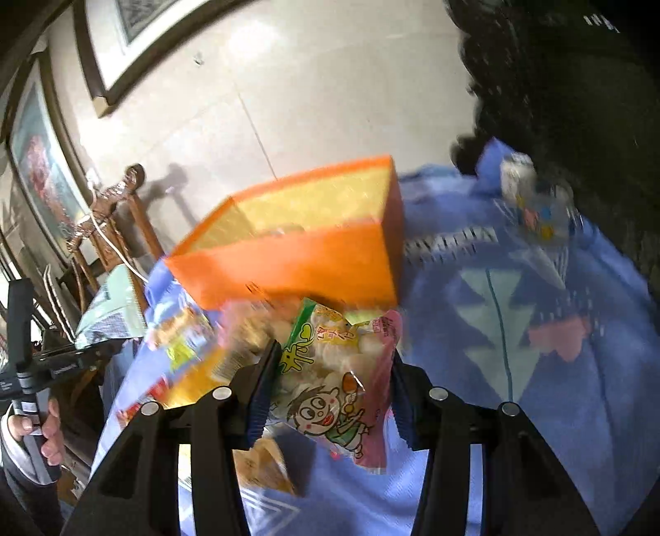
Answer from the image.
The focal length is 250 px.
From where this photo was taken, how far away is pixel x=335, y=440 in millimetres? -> 82
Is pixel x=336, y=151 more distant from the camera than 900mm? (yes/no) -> no
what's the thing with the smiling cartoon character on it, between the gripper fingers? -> it's a plastic snack bag with small round pieces inside.
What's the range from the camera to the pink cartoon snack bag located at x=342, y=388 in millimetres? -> 92
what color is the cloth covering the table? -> the cloth is blue.
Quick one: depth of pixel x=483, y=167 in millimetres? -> 352
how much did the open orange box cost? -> can't tell from the photo
